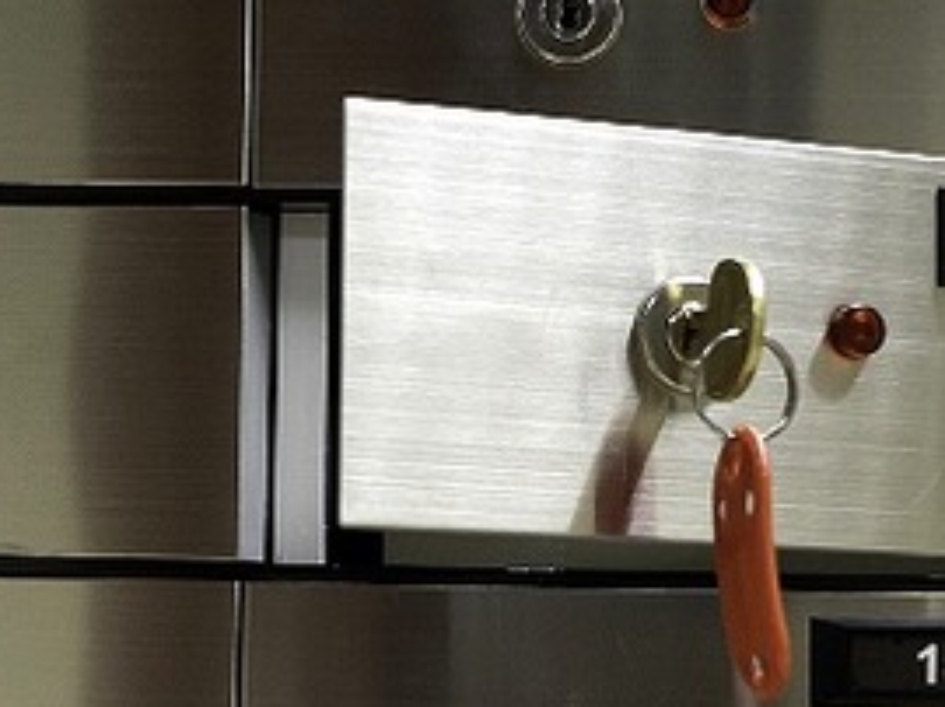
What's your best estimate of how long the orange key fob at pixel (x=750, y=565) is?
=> I'd guess 4.4 cm.
